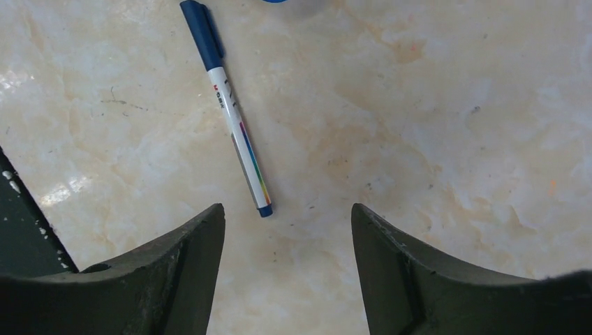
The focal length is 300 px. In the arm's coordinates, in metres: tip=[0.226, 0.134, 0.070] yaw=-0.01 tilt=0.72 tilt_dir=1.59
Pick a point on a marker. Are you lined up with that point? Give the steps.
Marker: pixel (200, 22)
Where the gripper would land if it went straight down: (291, 187)
Error right in the image ≈ -0.055 m
Error up in the image ≈ 0.103 m
Image right, in the arm's axes = (cos(yaw), sin(yaw)) = (cos(-0.01), sin(-0.01)) = (1.000, -0.010)
Image up, in the arm's axes = (-sin(yaw), cos(yaw)) = (0.010, 1.000)
Move = error right * image right + error up * image up = -0.055 * (1.000, -0.010) + 0.103 * (0.010, 1.000) = (-0.054, 0.104) m
Target = tip + move = (0.226, 0.134) + (-0.054, 0.104) = (0.172, 0.238) m
Length of the move = sqrt((-0.054)^2 + 0.104^2) = 0.117 m
Lined up (within 0.02 m)? 0.117 >= 0.02, so no
